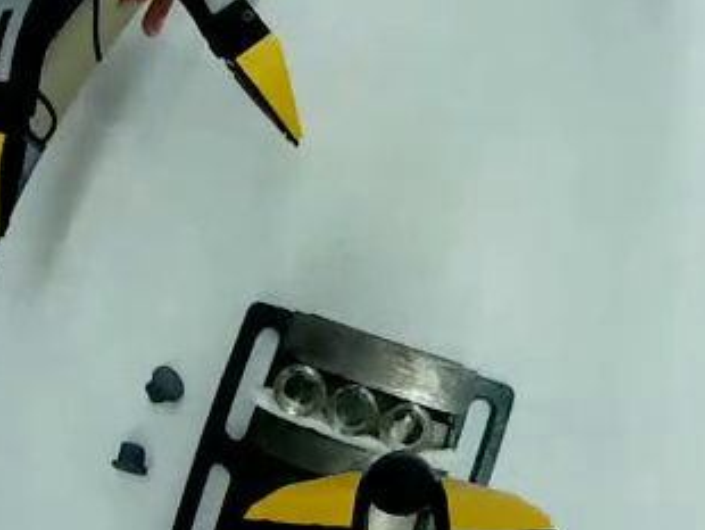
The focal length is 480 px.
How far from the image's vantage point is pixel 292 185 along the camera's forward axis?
0.259 meters

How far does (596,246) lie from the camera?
245 mm

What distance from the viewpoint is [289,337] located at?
192mm

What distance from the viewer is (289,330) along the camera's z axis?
193mm

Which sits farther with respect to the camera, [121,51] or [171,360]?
[121,51]

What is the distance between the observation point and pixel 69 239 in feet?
0.829

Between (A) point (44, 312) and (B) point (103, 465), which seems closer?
(B) point (103, 465)

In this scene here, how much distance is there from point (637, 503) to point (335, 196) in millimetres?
239

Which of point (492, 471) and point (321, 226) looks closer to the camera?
point (492, 471)

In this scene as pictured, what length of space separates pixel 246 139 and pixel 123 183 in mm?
79

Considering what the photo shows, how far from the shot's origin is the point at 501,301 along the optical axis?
0.239m

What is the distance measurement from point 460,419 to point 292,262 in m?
0.116

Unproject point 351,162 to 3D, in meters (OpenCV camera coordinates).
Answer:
(-0.001, -0.056, 0.262)

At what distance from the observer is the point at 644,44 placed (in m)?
0.289

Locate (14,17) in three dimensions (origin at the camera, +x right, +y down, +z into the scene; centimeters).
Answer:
(-15.3, -10.6, 15.3)

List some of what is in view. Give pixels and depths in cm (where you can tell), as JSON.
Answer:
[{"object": "black vise", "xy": [237, 419]}, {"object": "dark rubber stopper", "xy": [399, 485], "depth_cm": 11.8}]

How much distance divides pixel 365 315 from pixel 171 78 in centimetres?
19.7

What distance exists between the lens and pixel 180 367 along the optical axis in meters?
0.233
